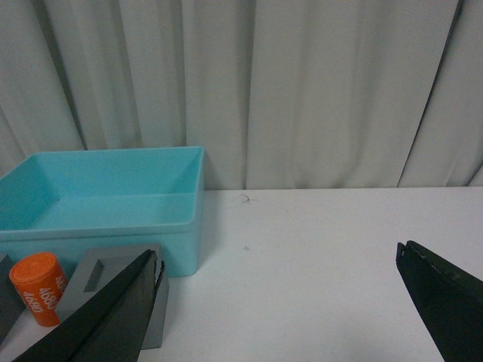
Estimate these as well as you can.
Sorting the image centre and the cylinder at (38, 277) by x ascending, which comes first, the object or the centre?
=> the object
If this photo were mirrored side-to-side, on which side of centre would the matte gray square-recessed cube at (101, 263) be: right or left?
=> right
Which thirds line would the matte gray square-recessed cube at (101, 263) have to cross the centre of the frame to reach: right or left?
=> right
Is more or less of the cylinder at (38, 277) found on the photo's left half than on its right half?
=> more
